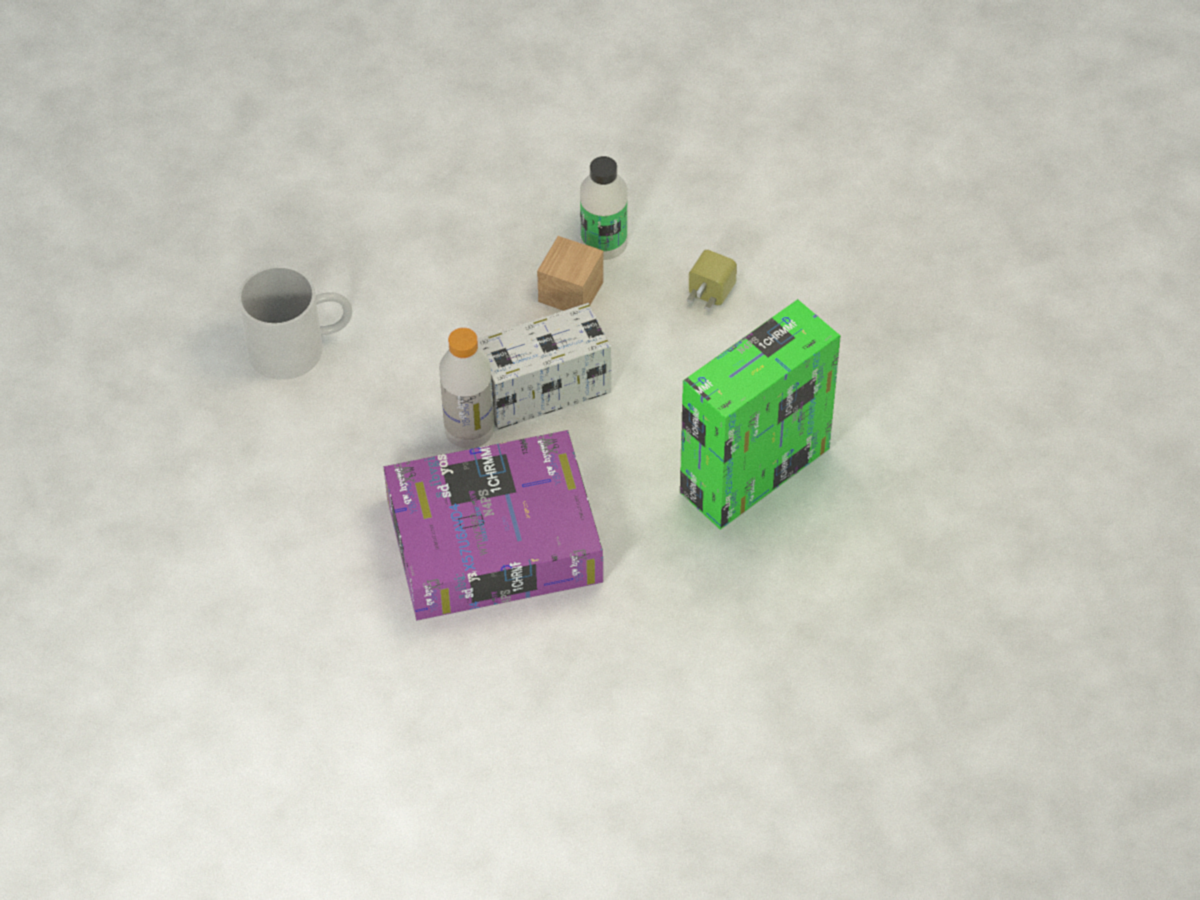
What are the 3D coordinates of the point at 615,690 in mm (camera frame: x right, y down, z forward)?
(15, 239, 2891)

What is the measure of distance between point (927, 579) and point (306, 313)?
0.703m

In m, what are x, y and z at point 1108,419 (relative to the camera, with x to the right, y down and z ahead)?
(0.538, -0.032, 3.082)

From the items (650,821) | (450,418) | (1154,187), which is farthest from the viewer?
(1154,187)

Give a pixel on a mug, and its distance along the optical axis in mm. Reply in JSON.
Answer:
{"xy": [285, 321], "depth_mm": 3162}

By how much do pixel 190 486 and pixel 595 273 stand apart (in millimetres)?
494

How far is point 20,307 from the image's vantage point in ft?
10.435

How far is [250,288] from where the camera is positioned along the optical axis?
3093 millimetres

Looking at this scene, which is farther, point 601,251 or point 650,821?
point 601,251

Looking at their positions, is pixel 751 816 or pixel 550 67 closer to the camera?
pixel 751 816

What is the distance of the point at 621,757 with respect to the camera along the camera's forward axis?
284.6 centimetres

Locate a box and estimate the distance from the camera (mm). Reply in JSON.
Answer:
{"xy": [493, 525], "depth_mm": 2936}

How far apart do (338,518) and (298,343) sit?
200 mm

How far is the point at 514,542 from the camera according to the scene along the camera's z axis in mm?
2924

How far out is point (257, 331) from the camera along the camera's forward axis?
10.040ft

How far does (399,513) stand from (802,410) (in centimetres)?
42.1

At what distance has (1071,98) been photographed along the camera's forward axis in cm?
335.0

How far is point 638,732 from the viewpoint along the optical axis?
9.392 ft

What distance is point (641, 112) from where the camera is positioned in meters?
3.342
